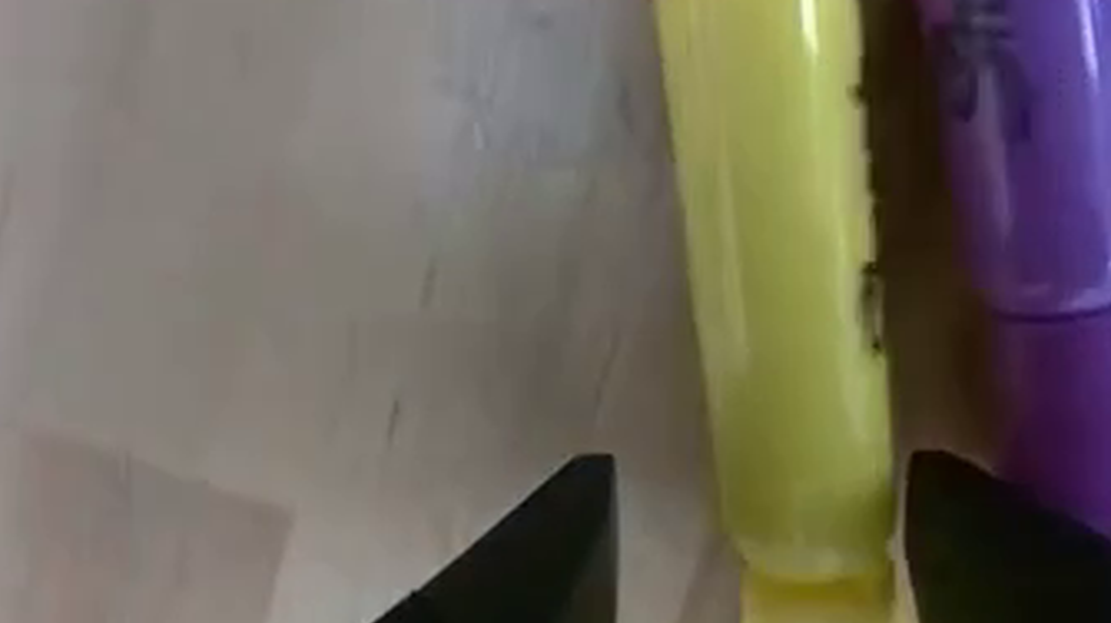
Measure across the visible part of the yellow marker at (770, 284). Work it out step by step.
Actual size ≈ 1.6 cm
Edges: (692, 293), (873, 273)
Apparent size = √((873 − 692)² + (293 − 273)²) = 182 px
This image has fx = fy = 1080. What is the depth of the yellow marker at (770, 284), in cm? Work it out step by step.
Depth = focal length × actual size / apparent size = 1080 × 1.6 / 182 = 9.5 cm
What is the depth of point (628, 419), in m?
0.111
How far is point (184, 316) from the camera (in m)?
0.110
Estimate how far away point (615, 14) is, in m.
0.102
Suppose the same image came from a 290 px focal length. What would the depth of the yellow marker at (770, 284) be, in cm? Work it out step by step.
Depth = focal length × actual size / apparent size = 290 × 1.6 / 182 = 2.5 cm
